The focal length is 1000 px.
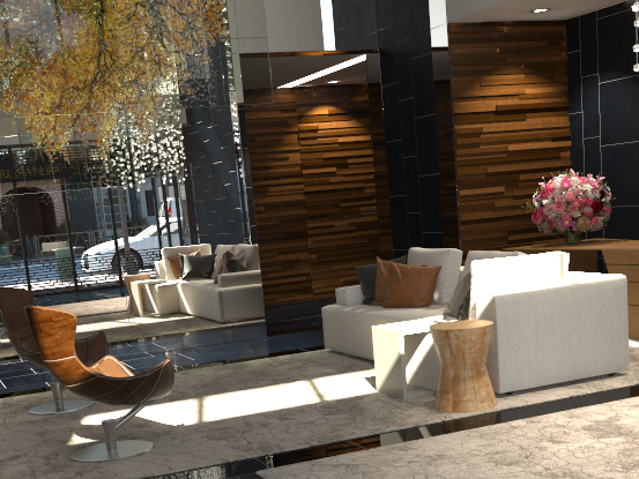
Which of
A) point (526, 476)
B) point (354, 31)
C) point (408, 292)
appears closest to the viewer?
point (526, 476)

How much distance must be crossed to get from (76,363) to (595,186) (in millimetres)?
5267

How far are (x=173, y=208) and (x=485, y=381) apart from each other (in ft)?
15.3

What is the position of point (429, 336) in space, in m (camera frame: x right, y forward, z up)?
(0.72, 6.55, -0.64)

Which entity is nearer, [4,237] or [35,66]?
[35,66]

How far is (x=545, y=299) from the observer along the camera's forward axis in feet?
20.9

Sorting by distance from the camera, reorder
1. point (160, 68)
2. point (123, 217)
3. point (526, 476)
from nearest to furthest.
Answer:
1. point (526, 476)
2. point (160, 68)
3. point (123, 217)

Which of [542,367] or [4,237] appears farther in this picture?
[4,237]

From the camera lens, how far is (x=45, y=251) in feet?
30.7

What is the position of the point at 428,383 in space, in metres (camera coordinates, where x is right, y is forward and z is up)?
(0.73, 6.60, -0.96)

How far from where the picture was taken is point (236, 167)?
398 inches

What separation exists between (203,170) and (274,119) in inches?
141

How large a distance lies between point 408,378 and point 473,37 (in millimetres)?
3970

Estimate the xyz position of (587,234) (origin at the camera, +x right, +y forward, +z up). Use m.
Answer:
(2.60, 9.85, 0.03)

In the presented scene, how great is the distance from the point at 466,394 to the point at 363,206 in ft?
26.5

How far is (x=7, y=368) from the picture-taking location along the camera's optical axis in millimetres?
9208

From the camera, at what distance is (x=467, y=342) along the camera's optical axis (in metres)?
5.95

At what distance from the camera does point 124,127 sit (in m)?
8.74

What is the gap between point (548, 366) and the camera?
252 inches

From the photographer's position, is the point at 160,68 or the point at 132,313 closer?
the point at 160,68

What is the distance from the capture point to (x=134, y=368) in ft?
29.2

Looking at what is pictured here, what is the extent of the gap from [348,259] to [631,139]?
5321 millimetres

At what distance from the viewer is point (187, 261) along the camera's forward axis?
9904mm
